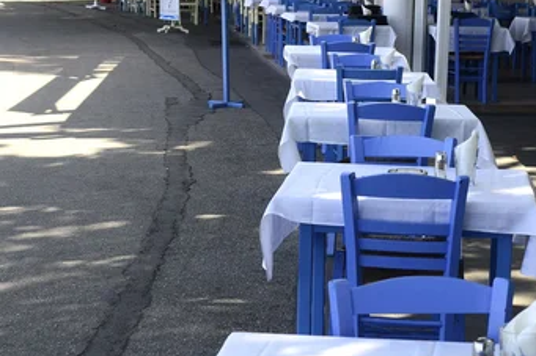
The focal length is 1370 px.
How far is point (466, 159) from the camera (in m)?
6.012
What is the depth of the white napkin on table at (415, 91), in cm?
857.8
